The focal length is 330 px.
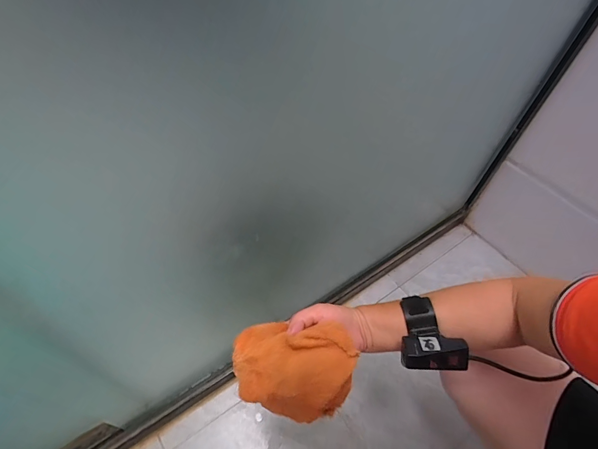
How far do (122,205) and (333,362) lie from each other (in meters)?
0.588

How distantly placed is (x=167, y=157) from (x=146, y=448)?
21.72 inches

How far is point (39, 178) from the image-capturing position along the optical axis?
26.00 inches

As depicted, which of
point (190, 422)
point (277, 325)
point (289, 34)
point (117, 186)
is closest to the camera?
point (277, 325)

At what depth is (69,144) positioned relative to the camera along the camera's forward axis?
647 mm

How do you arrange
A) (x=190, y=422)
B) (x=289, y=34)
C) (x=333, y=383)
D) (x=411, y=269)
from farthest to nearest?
(x=411, y=269)
(x=190, y=422)
(x=289, y=34)
(x=333, y=383)

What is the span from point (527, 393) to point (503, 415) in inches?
1.65

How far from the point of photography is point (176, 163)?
0.702 metres

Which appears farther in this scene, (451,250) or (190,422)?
(451,250)

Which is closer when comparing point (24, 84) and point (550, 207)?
point (24, 84)

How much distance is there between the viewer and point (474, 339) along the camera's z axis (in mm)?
382

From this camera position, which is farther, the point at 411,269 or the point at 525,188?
the point at 411,269

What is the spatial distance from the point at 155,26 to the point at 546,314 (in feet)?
2.222

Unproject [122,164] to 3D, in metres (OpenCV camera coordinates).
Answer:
(-0.361, -0.122, 0.684)

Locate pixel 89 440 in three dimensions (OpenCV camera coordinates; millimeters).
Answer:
(-345, 355, 549)

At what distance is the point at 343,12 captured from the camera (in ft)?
1.085

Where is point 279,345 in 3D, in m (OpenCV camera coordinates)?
(-0.020, 0.126, 0.350)

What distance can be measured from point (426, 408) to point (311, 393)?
1.573 feet

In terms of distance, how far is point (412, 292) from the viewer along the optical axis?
0.810 meters

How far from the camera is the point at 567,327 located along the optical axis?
0.912ft

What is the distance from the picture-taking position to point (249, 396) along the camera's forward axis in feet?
1.103

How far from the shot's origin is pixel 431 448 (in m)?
0.649

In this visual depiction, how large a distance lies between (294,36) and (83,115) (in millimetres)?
444
